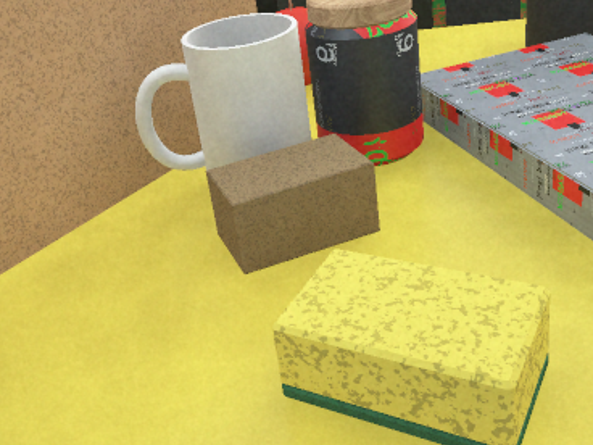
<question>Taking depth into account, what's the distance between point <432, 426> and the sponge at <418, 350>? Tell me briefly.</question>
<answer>It comes to 3.0 cm.</answer>
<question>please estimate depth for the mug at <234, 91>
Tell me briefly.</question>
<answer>Close to 42.4 cm.</answer>
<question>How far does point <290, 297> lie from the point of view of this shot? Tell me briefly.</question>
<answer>Roughly 38.1 cm from the viewpoint.</answer>
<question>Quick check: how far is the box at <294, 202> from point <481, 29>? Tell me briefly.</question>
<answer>Around 39.2 cm, point to point.</answer>
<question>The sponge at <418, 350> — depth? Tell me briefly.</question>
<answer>Depth: 28.2 cm.</answer>
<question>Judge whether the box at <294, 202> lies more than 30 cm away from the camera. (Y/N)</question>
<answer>Y</answer>
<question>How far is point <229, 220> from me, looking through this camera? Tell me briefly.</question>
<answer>Maybe 39.6 cm.</answer>
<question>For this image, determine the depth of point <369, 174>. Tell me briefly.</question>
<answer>Roughly 40.4 cm from the viewpoint.</answer>
